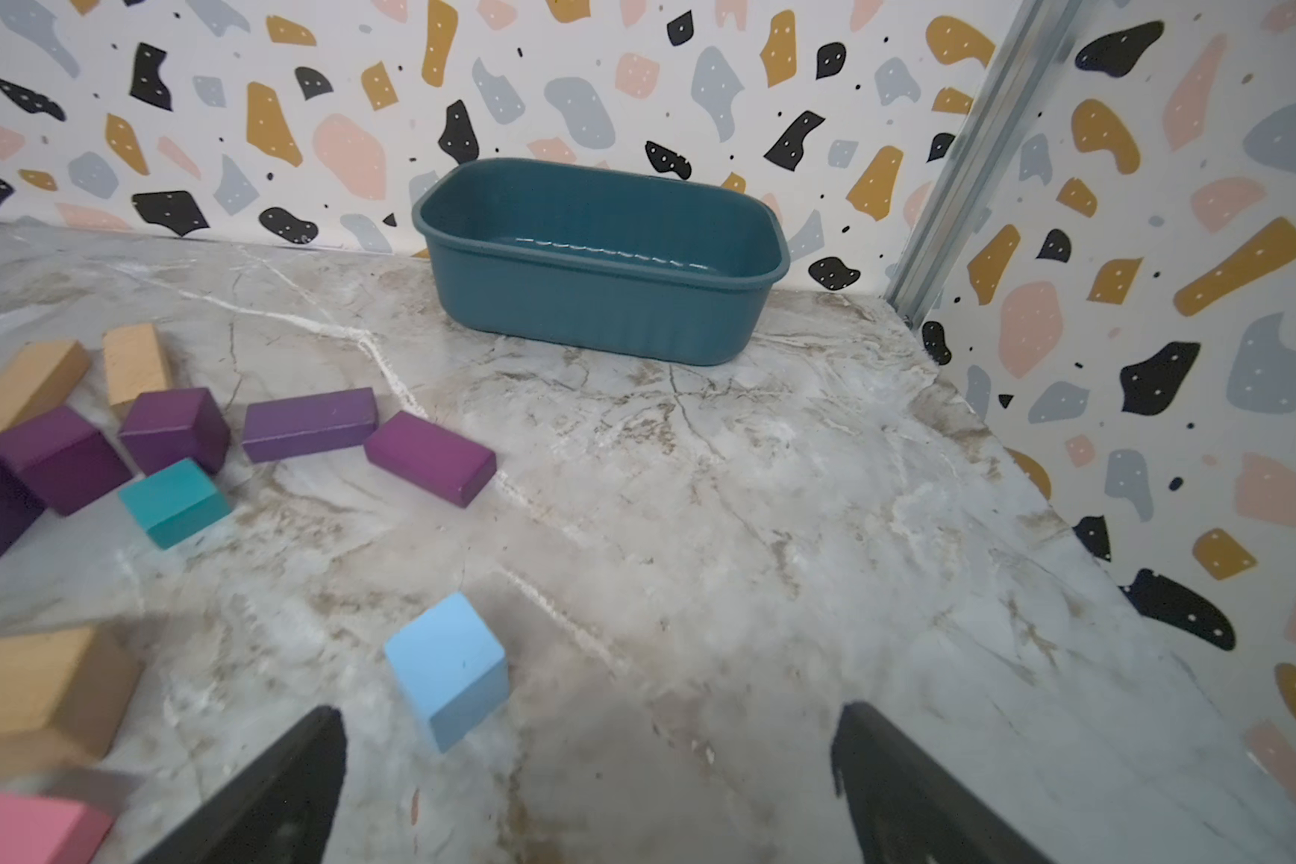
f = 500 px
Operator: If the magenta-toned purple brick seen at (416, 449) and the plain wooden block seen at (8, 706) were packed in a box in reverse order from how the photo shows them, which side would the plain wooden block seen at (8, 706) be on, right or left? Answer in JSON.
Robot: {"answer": "right"}
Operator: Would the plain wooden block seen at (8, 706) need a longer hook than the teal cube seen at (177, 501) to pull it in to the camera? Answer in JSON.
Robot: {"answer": "no"}
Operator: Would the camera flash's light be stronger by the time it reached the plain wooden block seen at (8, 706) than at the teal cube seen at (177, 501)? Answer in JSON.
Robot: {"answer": "yes"}
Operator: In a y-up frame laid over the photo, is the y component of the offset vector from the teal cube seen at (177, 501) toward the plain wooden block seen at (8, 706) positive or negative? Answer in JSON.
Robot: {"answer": "negative"}
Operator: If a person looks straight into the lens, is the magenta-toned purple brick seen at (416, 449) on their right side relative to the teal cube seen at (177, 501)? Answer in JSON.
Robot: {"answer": "no"}
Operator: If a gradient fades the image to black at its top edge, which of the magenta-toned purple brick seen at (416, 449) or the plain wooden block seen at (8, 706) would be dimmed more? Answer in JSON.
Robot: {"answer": "the magenta-toned purple brick"}
